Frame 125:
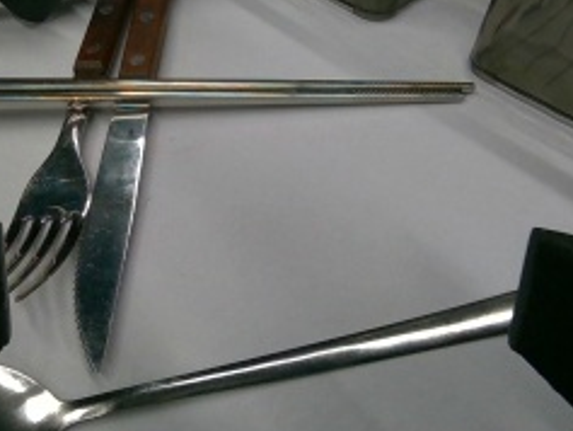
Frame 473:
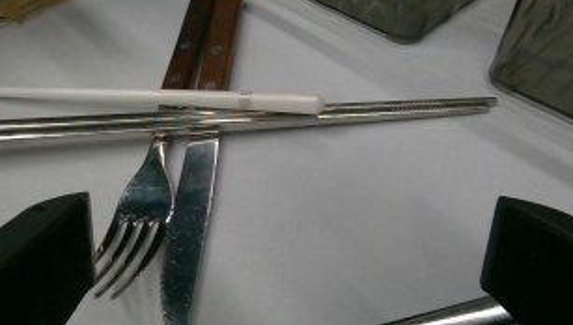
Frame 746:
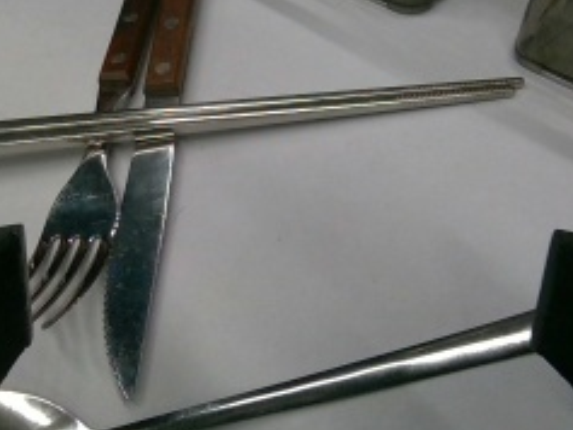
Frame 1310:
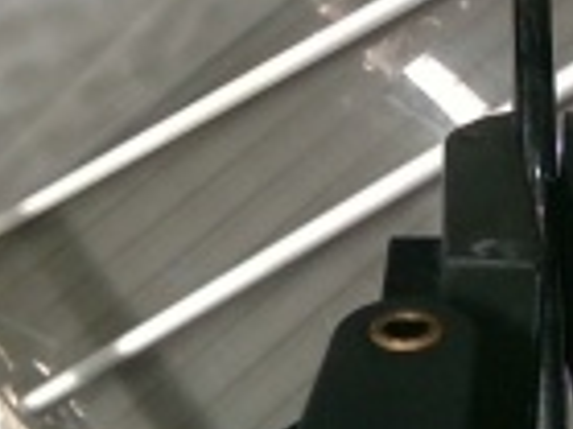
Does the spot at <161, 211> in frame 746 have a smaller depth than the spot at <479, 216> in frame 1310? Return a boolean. false
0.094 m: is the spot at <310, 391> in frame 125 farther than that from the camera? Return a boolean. true
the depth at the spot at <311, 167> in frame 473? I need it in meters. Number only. 0.167
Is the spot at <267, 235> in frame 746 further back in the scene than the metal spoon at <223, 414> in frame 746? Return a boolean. true
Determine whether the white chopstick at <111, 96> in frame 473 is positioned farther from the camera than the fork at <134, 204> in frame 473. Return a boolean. true
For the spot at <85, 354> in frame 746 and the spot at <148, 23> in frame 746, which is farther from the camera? spot at <148, 23> in frame 746
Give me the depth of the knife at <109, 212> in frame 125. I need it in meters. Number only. 0.158
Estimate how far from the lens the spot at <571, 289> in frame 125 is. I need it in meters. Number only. 0.079
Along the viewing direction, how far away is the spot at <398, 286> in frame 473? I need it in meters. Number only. 0.134
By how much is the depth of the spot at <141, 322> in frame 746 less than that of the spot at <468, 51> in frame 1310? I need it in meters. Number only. 0.071
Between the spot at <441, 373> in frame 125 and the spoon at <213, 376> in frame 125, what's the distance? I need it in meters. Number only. 0.057
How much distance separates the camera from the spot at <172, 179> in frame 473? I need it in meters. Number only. 0.165
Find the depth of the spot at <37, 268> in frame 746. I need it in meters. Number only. 0.147
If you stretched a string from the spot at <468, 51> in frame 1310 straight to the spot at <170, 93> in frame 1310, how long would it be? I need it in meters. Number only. 0.072
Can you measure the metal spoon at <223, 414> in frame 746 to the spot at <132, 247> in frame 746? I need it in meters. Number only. 0.054
